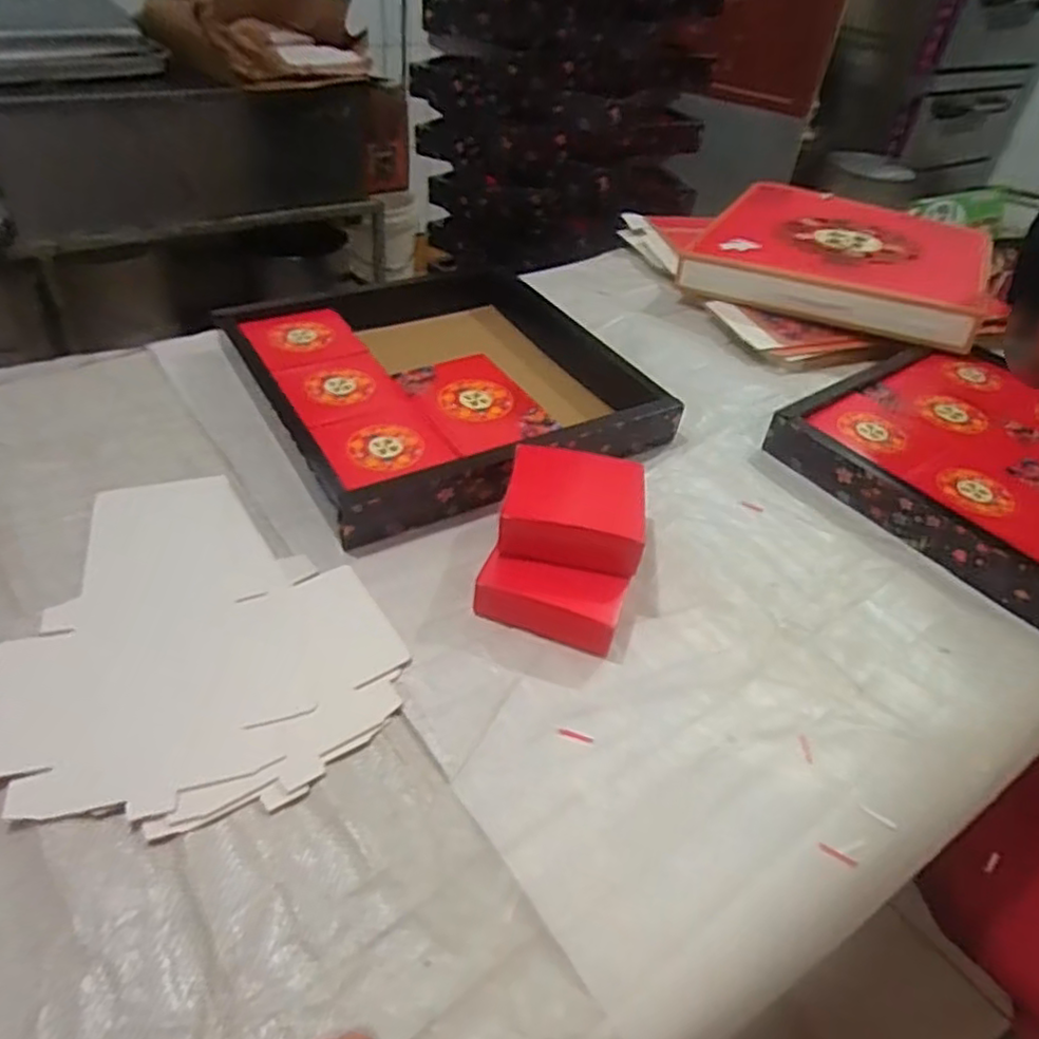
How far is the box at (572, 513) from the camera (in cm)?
68.0
